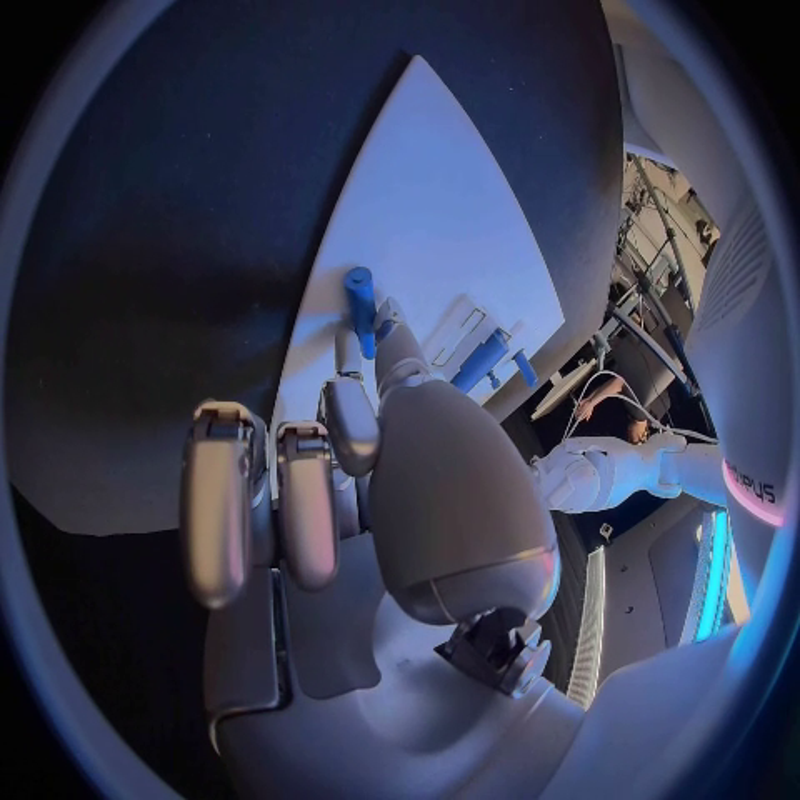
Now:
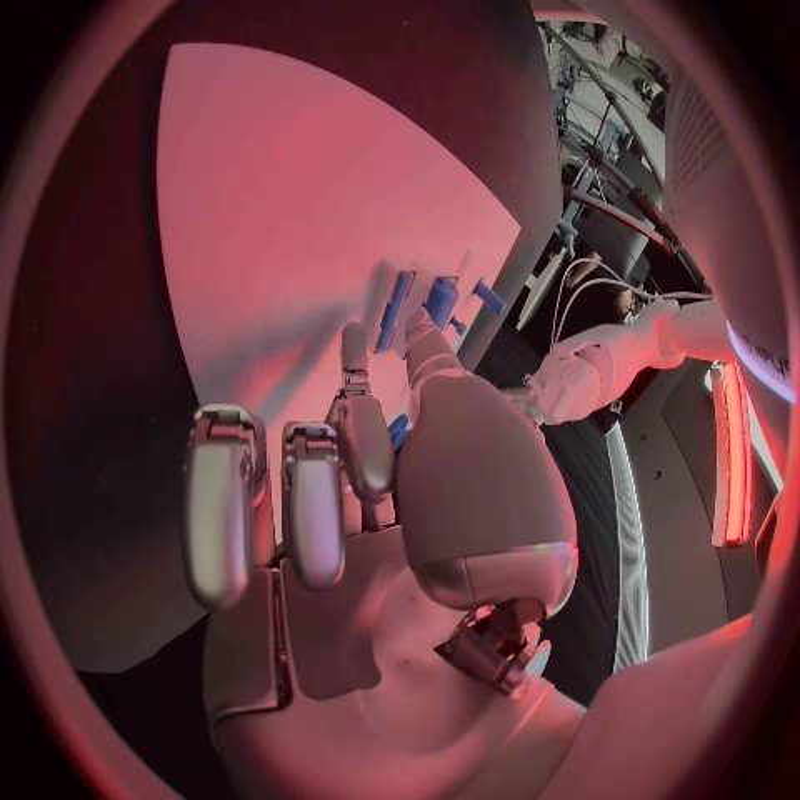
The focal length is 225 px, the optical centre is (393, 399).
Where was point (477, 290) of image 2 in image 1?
[517, 357]
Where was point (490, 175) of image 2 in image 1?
[555, 267]
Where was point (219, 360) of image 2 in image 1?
[331, 291]
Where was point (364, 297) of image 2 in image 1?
[441, 313]
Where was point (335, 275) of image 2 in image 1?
[433, 284]
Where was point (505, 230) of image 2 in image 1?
[552, 318]
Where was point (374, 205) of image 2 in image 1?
[475, 249]
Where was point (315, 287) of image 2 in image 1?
[418, 284]
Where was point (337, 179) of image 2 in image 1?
[463, 217]
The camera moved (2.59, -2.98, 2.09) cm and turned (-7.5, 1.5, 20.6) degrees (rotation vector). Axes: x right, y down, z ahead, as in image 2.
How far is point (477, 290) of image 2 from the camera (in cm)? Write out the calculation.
Match in image 1: (517, 357)
Lens distortion: too large to triangulate
Depth: about 24.9 cm
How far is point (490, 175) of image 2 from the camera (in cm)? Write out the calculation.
Match in image 1: (555, 267)
Lens distortion: too large to triangulate
Depth: about 14.6 cm
